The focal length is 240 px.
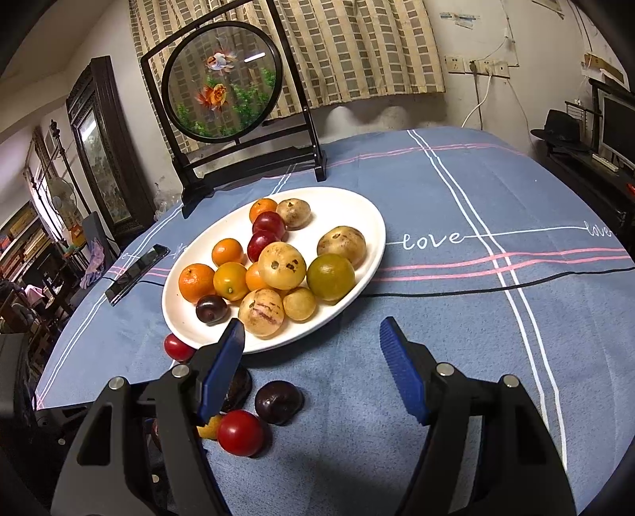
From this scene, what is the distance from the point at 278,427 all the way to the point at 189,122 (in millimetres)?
606

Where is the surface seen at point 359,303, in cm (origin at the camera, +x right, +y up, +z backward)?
(3.7, -3.7, -19.9)

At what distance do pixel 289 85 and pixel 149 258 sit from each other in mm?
847

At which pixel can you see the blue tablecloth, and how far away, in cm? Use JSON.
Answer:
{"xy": [456, 337], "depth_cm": 14.5}

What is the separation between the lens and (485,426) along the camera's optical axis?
0.05 m

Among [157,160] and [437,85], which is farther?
[157,160]

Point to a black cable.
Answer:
(476,291)

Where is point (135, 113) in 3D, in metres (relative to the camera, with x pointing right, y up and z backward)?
(-1.157, 0.936, -1.039)

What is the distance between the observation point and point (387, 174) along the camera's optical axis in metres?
0.37

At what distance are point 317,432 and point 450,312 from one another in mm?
128

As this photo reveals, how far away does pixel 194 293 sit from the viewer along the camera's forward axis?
23.0 centimetres

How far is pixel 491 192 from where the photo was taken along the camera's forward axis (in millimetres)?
253

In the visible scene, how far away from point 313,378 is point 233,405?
0.202 ft

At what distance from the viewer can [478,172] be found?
0.29 meters

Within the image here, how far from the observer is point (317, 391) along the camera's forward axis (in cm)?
14.7

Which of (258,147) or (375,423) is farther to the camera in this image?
(258,147)

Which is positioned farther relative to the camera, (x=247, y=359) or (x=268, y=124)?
(x=268, y=124)

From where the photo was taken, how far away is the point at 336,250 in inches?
8.31

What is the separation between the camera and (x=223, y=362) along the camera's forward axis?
0.08m

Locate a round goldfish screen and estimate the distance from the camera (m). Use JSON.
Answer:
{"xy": [220, 81], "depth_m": 0.394}
